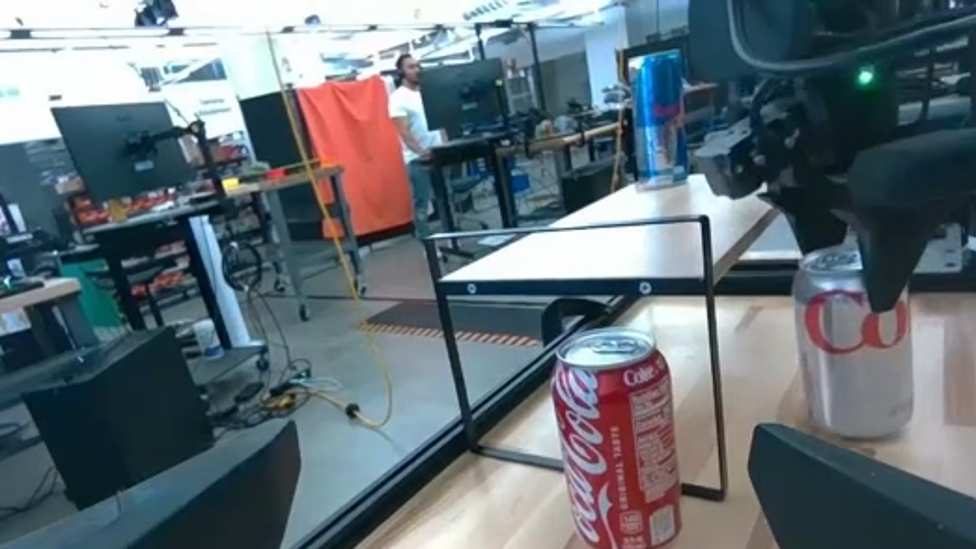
distance from the silver can at [853, 342] to the Coca-Cola can at [613, 398] (meters)?
Around 0.187 meters

Quick question, how long is the silver can at [853, 342] (meters)?
Around 0.130 meters

Please report the distance between the lens and the Coca-Cola can at [613, 398]. Report lengths in meters.
Around 0.310 meters

